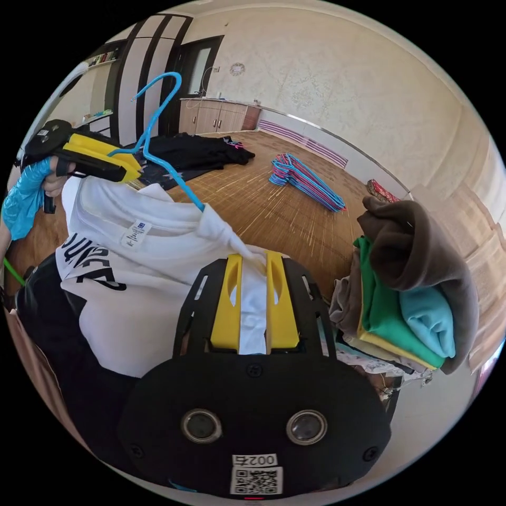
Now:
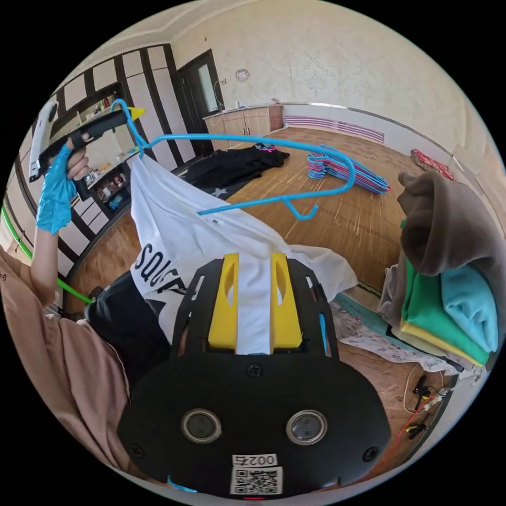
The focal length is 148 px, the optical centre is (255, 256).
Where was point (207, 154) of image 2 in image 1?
[171, 134]
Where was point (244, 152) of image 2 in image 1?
[210, 141]
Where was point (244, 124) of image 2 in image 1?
[218, 115]
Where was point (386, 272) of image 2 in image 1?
[335, 283]
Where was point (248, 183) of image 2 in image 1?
[207, 173]
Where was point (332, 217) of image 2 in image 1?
[288, 224]
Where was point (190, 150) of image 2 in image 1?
[155, 127]
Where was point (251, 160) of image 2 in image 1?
[216, 151]
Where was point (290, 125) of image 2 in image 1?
[262, 129]
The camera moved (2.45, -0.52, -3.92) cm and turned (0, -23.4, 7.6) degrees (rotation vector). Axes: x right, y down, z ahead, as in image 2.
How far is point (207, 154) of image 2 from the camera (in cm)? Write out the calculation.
In image 1: (171, 134)
Lens distortion: too large to triangulate
Depth by eye ≈ 325.8 cm
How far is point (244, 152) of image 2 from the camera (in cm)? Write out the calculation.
In image 1: (210, 141)
Lens distortion: too large to triangulate
Depth by eye ≈ 91.3 cm
